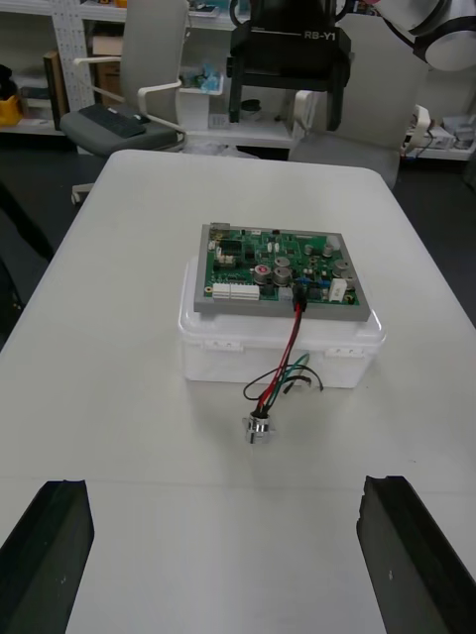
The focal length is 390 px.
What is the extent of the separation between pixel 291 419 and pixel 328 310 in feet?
0.522

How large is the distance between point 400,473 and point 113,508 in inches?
12.74

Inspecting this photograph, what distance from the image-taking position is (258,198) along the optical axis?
3.064ft

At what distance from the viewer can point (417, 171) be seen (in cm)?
287.9

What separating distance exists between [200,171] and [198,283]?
0.672 meters

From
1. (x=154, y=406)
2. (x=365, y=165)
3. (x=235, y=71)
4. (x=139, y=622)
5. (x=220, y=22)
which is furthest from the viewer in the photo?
(x=220, y=22)

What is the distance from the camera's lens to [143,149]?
1.764 m

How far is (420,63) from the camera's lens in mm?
1655

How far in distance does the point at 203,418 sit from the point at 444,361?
1.238ft

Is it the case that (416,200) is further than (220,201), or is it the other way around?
(416,200)

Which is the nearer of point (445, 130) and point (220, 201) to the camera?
point (220, 201)

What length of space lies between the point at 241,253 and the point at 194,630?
1.271 feet

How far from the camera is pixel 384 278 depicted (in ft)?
2.413

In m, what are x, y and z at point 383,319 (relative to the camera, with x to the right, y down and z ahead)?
(0.248, 0.007, 0.648)

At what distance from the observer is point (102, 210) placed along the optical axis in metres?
0.836

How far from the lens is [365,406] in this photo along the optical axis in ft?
1.698

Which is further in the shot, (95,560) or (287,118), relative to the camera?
(287,118)

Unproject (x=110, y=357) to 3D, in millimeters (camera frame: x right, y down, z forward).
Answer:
(-174, 58, 545)

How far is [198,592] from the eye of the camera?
0.353 meters

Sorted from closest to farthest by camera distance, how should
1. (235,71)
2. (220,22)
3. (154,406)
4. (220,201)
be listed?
(235,71) < (154,406) < (220,201) < (220,22)

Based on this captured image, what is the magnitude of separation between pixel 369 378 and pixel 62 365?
1.399 ft

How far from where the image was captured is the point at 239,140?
2555 mm

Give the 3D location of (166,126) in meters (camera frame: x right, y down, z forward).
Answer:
(-0.320, -0.885, 1.804)
